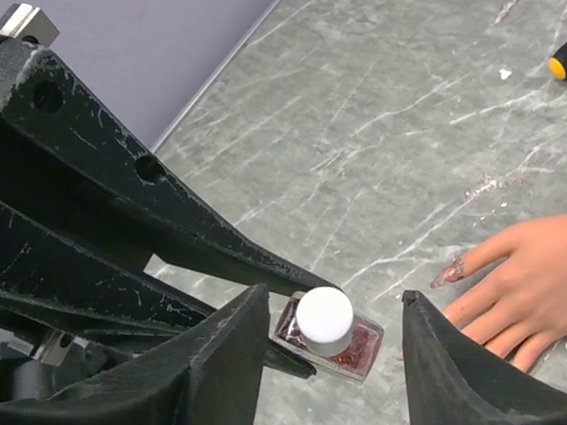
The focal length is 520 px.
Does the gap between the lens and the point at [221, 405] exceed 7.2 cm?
Yes
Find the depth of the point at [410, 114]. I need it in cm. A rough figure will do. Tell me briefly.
51 cm.
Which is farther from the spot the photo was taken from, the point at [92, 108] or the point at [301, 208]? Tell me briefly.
The more distant is the point at [301, 208].
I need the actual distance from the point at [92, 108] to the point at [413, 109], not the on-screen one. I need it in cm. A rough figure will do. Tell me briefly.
roughly 41 cm
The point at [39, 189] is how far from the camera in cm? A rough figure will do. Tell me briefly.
Maybe 15 cm.
